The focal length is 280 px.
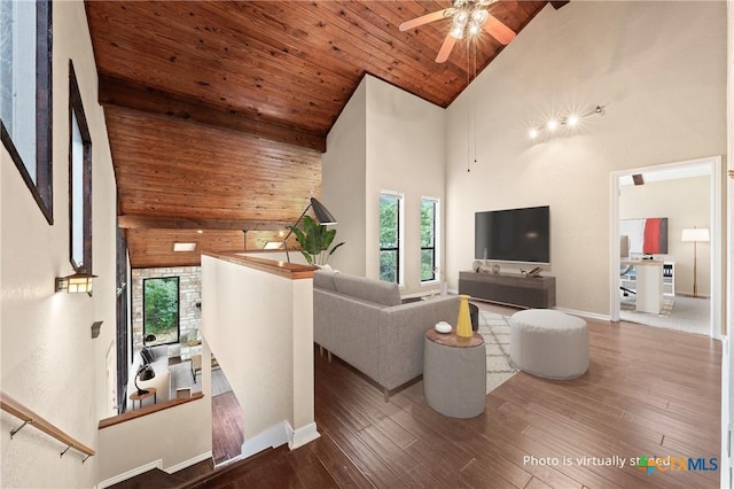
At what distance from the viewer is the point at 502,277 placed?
522cm

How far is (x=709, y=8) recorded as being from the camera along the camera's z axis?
3508mm

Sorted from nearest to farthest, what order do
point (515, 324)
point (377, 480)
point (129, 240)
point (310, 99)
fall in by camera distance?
point (377, 480)
point (515, 324)
point (310, 99)
point (129, 240)

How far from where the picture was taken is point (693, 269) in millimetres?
6184

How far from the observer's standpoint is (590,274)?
455cm

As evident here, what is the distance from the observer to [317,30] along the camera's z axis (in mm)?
3996

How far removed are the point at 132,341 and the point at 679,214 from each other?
45.3ft

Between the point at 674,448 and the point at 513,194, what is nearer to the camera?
the point at 674,448

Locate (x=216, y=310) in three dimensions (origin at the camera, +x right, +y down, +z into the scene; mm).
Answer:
(-2173, 950, 4047)

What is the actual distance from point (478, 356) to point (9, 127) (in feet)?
8.99

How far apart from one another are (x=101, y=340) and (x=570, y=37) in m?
8.10

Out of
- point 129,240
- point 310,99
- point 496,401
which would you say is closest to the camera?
point 496,401

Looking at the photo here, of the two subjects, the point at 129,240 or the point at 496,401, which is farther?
the point at 129,240

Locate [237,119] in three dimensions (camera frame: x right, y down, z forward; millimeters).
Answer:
(-2120, -2044, 4613)

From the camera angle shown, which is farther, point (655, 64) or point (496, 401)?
point (655, 64)

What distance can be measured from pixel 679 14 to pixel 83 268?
24.5 ft

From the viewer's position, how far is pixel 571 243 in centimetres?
476

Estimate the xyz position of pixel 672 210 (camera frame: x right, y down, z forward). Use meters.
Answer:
(7.02, -0.78, 6.45)

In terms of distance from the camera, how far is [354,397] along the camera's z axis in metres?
2.39

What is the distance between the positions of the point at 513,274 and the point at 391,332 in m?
3.84

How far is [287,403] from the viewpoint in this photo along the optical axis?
194 centimetres

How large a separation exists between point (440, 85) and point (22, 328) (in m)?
6.74

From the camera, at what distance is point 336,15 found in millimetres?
3904
